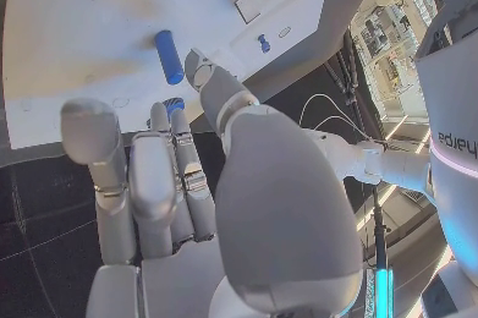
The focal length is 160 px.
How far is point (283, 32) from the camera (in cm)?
23.5
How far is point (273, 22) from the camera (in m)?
0.202
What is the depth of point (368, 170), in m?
0.400
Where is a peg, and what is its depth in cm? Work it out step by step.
Pixel: (169, 56)
Endpoints: (160, 31), (177, 83)
Span in pixels = √((177 − 160)² + (83 − 31)²) = 55 px
Real span ≈ 4.4 cm
Depth = focal length × real span / span in pixels = 160 × 4.4 / 55 = 12.8 cm
